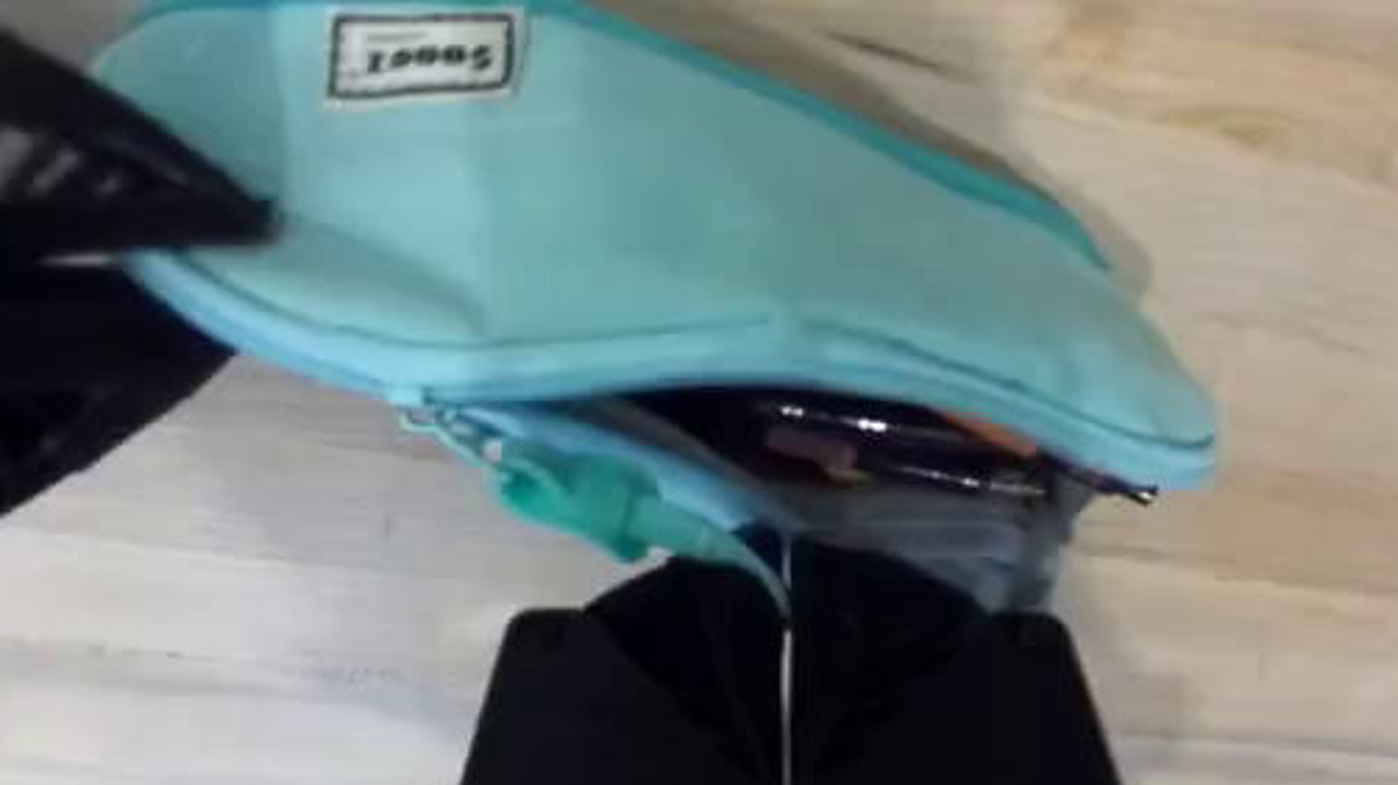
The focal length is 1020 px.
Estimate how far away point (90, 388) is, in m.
0.159
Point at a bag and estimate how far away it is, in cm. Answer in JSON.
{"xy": [597, 224], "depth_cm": 16.9}
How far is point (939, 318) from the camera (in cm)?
18.3
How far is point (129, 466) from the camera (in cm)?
27.7
